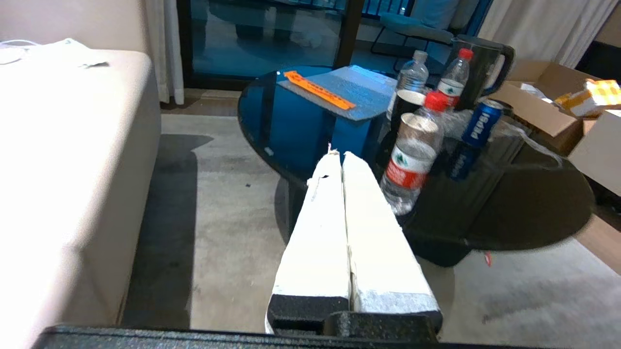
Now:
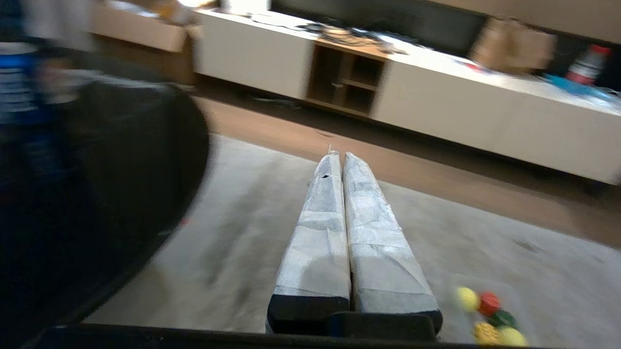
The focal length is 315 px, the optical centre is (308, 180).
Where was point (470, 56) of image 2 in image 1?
out of view
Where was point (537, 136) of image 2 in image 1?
out of view
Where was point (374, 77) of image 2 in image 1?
hidden
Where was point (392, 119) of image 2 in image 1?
hidden
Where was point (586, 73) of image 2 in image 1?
out of view
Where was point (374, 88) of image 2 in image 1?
hidden
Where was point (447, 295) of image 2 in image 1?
out of view
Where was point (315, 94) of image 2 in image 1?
hidden
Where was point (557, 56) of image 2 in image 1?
out of view
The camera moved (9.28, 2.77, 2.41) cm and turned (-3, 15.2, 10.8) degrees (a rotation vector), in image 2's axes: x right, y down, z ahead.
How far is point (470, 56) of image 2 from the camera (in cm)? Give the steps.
Match in image 1: out of view, so can't triangulate
Depth ≈ 169.9 cm
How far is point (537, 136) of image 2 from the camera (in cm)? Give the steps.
Match in image 1: out of view, so can't triangulate
Depth ≈ 142.1 cm
